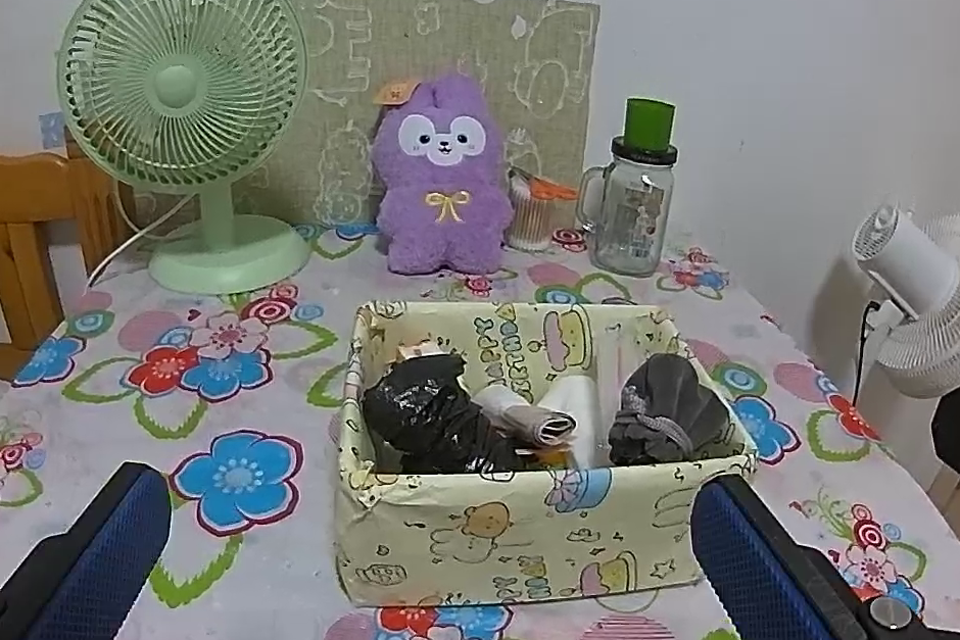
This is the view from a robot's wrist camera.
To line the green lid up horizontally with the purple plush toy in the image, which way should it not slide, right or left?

right

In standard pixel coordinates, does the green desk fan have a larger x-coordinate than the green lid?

no

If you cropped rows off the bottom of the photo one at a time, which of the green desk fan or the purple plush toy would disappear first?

the purple plush toy

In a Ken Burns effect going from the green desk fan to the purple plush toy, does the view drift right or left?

right

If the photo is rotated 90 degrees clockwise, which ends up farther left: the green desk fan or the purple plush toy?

the purple plush toy

